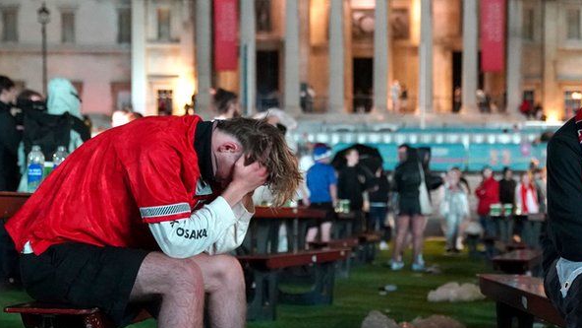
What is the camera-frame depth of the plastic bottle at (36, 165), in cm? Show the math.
Edges: (37, 145), (32, 192)
Physical size parallel to the image plane ≈ 29.4 cm
Apparent size = sqrt((37 - 32)^2 + (192 - 145)^2) = 47 px
Focal length ≈ 1070 px
Depth = focal length * physical size / apparent size = 1070 * 29.4 / 47 = 669.3 cm
